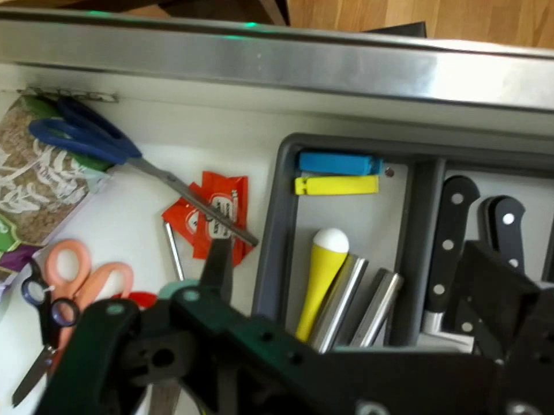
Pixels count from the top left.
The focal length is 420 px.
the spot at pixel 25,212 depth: 0.344 m
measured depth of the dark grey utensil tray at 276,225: 0.319 m
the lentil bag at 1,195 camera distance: 0.336 m
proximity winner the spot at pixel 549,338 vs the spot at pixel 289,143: The spot at pixel 549,338
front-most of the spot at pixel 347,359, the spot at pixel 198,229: The spot at pixel 347,359
